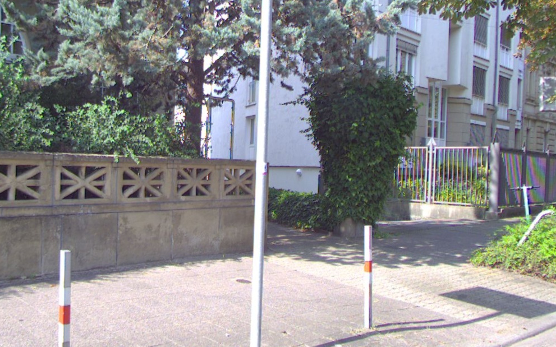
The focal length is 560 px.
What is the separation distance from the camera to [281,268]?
7653 millimetres

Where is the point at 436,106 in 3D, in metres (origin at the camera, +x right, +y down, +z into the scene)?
(7.63, -3.19, 29.34)

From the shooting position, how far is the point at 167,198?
7508mm

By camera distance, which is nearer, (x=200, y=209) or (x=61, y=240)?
(x=61, y=240)

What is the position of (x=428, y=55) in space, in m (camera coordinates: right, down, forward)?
(6.71, -5.16, 27.07)

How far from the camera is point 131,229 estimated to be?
7.00 meters

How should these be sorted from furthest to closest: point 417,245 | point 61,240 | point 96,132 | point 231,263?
point 417,245
point 231,263
point 96,132
point 61,240

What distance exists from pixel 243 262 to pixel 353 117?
4.06 m

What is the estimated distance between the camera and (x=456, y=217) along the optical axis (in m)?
16.6

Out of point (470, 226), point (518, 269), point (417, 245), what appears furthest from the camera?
point (470, 226)

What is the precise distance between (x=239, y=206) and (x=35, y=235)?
3.44 meters

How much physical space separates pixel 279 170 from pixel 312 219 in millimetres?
13162

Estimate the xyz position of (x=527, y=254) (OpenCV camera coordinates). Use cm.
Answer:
(360, 115, 895)

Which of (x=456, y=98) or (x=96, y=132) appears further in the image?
(x=456, y=98)

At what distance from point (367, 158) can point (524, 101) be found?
3018 centimetres

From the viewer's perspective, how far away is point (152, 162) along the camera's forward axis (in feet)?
23.8

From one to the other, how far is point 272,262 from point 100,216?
261 centimetres

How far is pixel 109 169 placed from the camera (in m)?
6.76

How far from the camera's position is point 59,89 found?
8730mm

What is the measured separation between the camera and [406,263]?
874cm

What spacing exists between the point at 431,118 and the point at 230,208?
991 inches

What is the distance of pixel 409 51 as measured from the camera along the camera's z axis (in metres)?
26.1

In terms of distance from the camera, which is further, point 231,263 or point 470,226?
point 470,226
